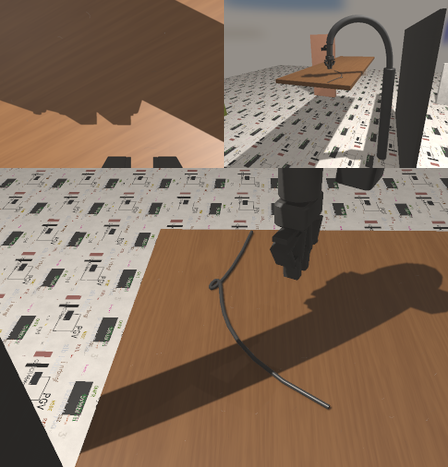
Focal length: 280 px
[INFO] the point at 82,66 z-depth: 17.0 centimeters.
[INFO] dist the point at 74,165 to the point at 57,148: 1.5 centimeters.
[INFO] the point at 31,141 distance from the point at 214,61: 12.1 centimeters.
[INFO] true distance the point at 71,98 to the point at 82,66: 2.1 centimeters.
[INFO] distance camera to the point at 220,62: 16.0 centimeters.
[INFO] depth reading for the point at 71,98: 17.4 centimeters.
